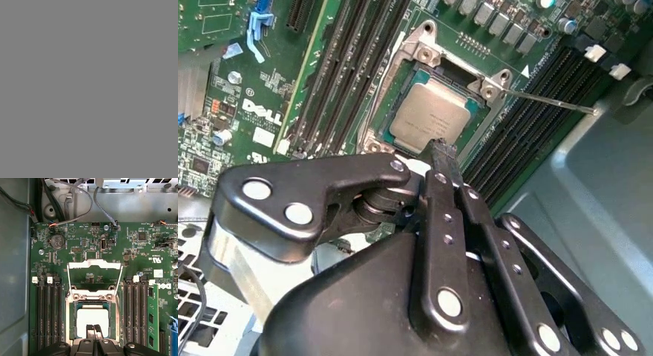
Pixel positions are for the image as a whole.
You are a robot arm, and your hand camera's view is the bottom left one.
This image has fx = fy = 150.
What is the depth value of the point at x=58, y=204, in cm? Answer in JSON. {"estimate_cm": 23.1}
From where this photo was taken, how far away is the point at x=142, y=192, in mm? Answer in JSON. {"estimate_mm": 233}
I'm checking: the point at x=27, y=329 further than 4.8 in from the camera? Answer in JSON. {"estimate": true}
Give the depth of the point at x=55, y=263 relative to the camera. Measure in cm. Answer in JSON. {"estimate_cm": 21.2}
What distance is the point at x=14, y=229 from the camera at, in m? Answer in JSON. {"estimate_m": 0.172}
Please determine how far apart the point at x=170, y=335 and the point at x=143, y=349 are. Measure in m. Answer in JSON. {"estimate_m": 0.138}
